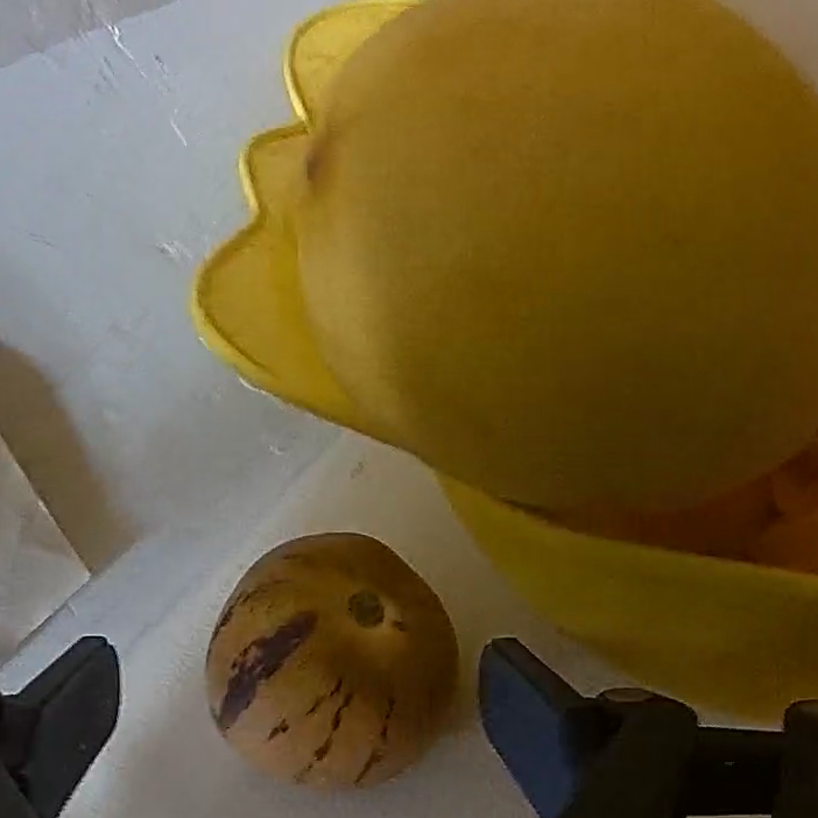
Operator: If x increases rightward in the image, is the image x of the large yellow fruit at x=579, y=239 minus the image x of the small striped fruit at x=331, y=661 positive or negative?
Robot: Positive
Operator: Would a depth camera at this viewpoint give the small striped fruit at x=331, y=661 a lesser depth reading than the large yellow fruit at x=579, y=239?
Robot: No
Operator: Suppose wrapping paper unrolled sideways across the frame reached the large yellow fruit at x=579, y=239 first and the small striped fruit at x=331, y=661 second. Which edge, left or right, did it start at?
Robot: Right
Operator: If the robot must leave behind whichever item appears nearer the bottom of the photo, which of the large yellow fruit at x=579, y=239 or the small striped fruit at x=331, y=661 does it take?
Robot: The large yellow fruit
